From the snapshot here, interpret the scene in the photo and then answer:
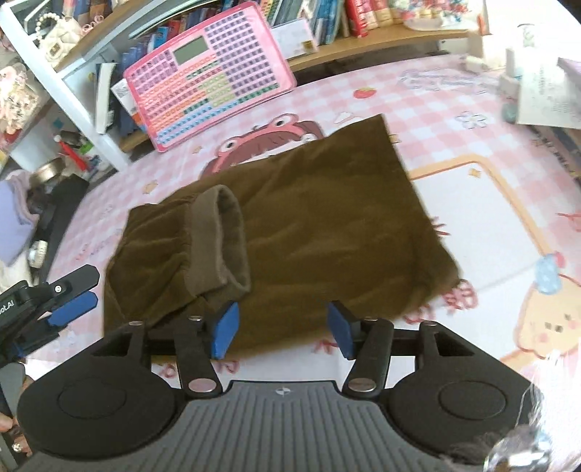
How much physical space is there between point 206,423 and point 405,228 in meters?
0.20

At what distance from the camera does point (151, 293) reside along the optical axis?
222 mm

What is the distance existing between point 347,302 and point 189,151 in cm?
40.6

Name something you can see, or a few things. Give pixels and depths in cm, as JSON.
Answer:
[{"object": "brown garment", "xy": [309, 225], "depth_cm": 23.8}]

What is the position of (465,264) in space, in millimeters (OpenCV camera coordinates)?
(148, 18, 181)

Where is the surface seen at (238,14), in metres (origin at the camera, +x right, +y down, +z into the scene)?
(-0.080, -0.431, 0.375)

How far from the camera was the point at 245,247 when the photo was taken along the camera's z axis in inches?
10.04

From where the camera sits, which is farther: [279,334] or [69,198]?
[69,198]

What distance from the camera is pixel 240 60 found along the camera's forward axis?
16.61 inches

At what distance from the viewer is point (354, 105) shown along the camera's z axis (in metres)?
0.35

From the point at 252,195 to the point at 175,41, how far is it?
0.41 m

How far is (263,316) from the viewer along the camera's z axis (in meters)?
0.21

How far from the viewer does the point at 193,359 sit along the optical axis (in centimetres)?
6.5

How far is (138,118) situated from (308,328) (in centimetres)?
57.4

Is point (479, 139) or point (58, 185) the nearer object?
point (479, 139)

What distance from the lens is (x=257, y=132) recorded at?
404mm

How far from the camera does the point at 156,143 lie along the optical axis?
0.50 m

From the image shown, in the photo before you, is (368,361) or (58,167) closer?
(368,361)
